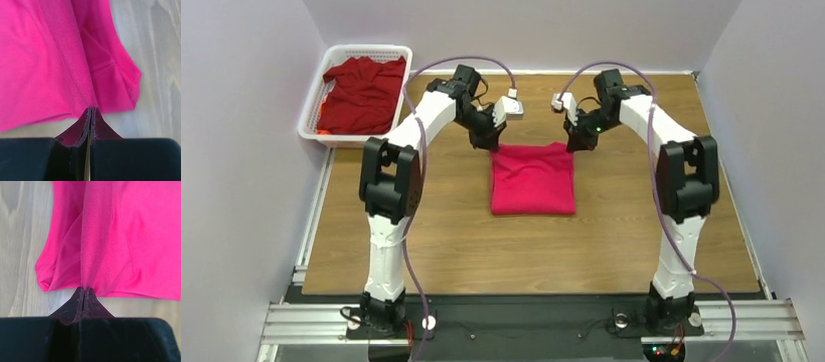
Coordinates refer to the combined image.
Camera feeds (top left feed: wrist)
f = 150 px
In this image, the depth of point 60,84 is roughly 0.210 m.
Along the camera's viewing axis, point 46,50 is 0.205 m out.
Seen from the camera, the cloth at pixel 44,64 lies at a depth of 0.212 m.
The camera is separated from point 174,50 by 0.201 m.
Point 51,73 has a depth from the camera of 0.211 m.
